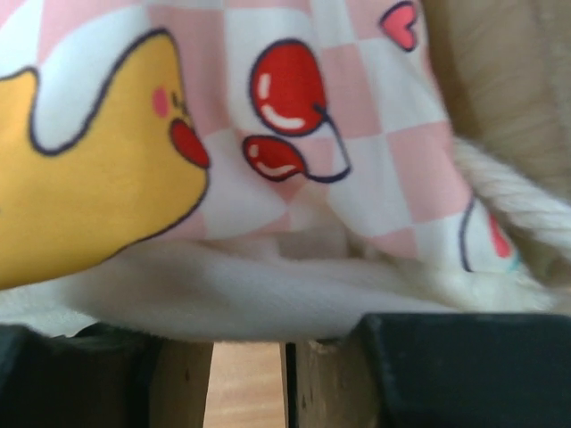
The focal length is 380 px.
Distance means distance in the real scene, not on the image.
Q1. Checking: how far is the spot at 448,233 from the spot at 22,366?
A1. 7.9 centimetres

Q2. Between the spot at 176,387 and the spot at 22,366, which is nearer the lens?
A2. the spot at 22,366

Q3. Quick one: depth of the spot at 12,386?
A3. 3.4 centimetres

Q4. I'm checking: the spot at 65,360 further than 5.8 centimetres from the camera? (yes/no)
A4. no

Q5. what is distance of the spot at 101,292 to the camera
A5. 6.6 centimetres

Q6. What's the depth to the spot at 448,233?
A6. 8.5 centimetres

Q7. So how far away from us is the spot at 109,214 in this picture?
A7. 6.6 centimetres

Q8. Length of the straight line joining the spot at 65,360 and the spot at 109,214?
A8. 3.0 centimetres

